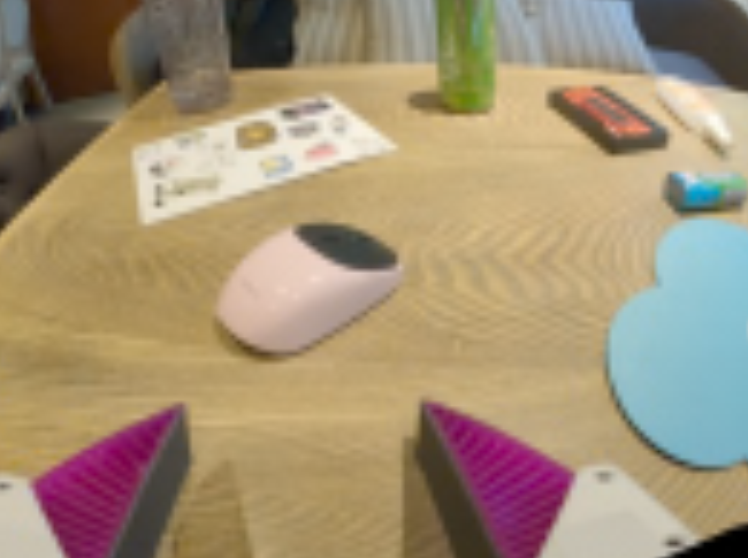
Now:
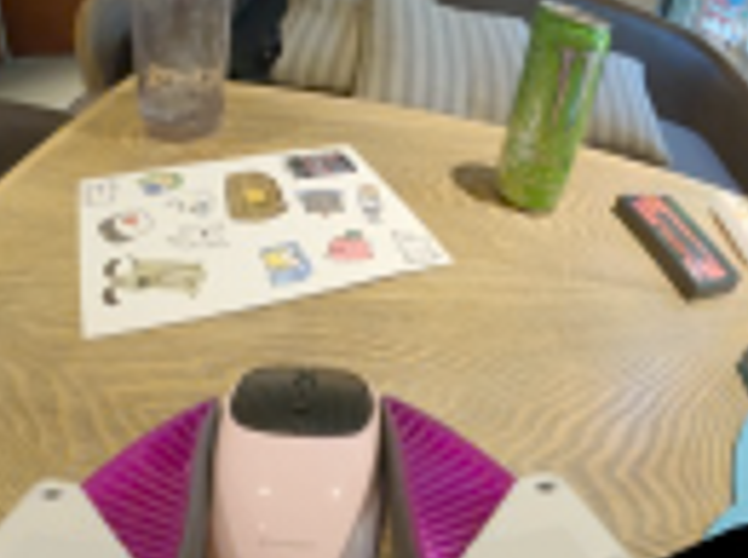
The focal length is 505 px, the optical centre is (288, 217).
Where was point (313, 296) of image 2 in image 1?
[294, 180]
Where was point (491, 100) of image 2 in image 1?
hidden
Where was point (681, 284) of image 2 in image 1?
[604, 143]
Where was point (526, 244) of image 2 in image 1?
[461, 133]
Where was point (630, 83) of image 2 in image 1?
[617, 20]
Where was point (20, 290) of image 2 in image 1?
[97, 212]
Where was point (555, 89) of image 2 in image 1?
[456, 15]
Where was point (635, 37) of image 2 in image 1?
out of view
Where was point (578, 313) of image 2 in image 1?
[498, 168]
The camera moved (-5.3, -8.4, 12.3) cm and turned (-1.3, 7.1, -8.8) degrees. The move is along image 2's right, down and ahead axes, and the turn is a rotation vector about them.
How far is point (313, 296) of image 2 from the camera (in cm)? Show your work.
Same point in image 1: (294, 180)
Lens distortion: small
Without the rotation = (294, 180) rotated by (1.3, -7.1, 8.8) degrees = (238, 165)
Shift in y = 165 − 296 = -131 px
Pixels from centre = 165 − 217 = -52 px
Depth = (focal length × move down − pixels from centre × move ahead) / shift = (505 × (-8.4) − (-52) × 12.3) / (-131) = (-4242 − (-639.6)) / (-131) = -3602.4 / (-131) = 27.5 cm
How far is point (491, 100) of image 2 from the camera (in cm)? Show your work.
Same point in image 1: hidden, so can't triangulate
Depth by eye ≈ 98.9 cm
